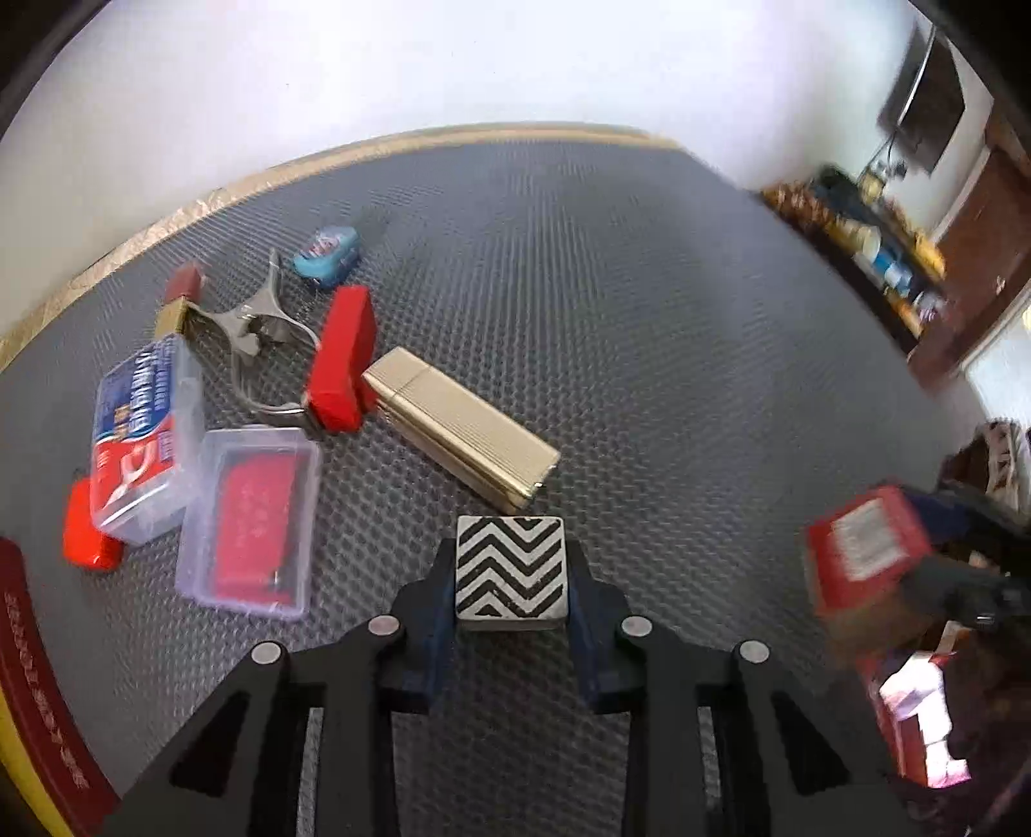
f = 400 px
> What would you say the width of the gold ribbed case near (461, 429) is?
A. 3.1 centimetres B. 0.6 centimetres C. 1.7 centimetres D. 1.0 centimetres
A
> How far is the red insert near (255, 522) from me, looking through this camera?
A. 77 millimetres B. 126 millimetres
B
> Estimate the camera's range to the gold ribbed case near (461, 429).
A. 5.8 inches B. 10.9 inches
A
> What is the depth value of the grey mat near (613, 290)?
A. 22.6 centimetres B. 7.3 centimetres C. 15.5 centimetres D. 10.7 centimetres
A
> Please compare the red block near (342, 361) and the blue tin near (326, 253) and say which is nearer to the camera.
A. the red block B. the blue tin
A
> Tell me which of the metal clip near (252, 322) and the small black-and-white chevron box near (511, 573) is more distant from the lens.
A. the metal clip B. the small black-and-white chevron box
A
